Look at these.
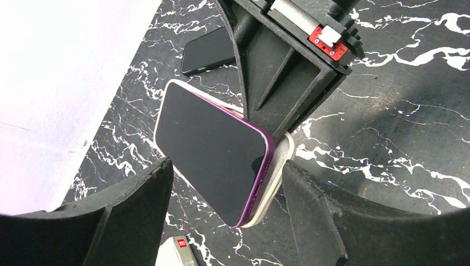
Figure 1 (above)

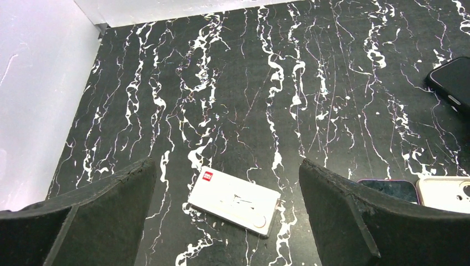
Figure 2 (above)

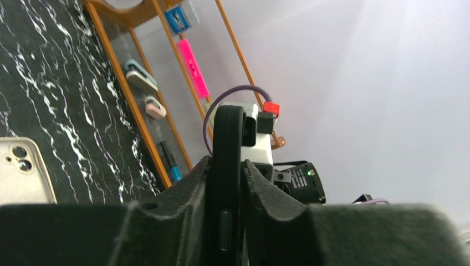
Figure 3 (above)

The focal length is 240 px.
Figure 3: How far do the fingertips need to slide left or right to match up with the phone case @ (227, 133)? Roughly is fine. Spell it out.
right: one millimetre
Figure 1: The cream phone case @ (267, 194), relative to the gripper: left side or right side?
right
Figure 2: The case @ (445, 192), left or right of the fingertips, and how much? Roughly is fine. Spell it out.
right: two hundred sixty-eight millimetres
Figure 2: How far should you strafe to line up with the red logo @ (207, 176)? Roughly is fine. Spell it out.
left: twenty-nine millimetres
